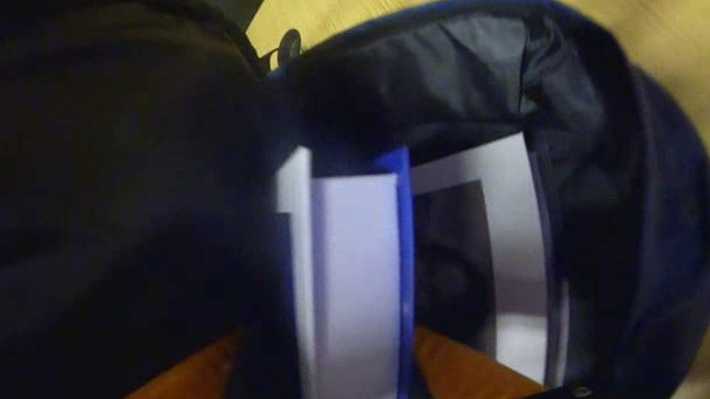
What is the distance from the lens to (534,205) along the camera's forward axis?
0.152 m

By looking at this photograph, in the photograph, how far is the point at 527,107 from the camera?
170 mm

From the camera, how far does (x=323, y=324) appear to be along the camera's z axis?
0.312 feet

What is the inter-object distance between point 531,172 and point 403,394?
11.4 cm

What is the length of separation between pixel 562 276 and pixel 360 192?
0.120 meters

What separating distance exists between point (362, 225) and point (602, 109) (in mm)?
131

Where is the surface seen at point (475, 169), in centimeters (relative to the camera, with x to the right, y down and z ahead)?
(5.8, -1.6, 17.5)

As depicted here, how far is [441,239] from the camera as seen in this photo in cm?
18.9

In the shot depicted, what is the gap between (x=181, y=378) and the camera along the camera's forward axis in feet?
0.287

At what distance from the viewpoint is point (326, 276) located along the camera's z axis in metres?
0.096

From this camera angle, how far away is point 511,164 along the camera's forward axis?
160 mm

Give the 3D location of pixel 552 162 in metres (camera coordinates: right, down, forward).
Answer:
(0.096, -0.018, 0.163)

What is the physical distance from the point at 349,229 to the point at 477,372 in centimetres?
6.1

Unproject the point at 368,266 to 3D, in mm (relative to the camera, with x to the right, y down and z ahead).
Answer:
(4, 21, 101)

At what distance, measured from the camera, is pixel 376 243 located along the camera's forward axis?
10.2 centimetres

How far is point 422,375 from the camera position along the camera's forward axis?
3.76 inches
